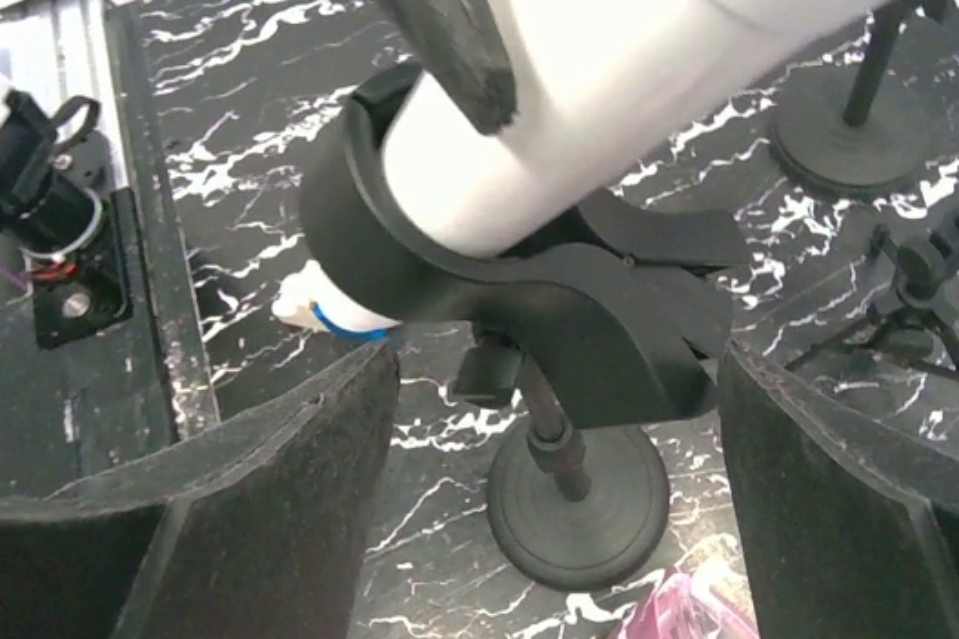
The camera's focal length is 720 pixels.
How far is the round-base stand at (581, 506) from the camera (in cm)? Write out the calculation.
True size ≈ 10.9 cm
Opposite edges: (488, 499), (668, 514)
Size in pixels = √((668 − 488)² + (514 − 499)²) = 181 px
Depth = focal length × true size ÷ size in pixels = 720 × 10.9 ÷ 181 = 43.4 cm
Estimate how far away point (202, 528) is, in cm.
6.9
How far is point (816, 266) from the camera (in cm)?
48.8
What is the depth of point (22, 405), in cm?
50.5
